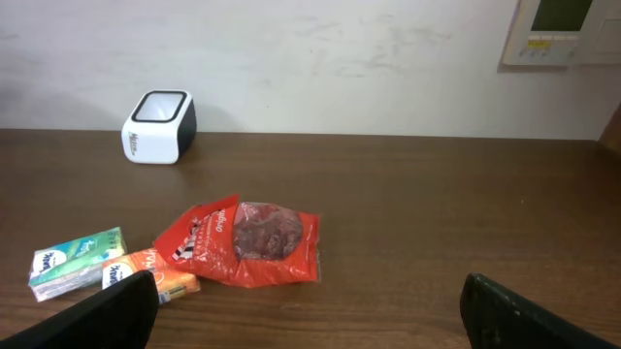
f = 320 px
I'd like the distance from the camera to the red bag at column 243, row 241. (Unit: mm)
~309 mm

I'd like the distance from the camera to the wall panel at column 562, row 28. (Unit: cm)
~51 cm

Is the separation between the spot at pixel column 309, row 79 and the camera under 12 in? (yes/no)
no

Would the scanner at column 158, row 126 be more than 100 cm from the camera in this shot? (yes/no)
no

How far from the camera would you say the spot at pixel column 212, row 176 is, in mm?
~479 mm

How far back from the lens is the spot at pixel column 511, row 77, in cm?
~57 cm

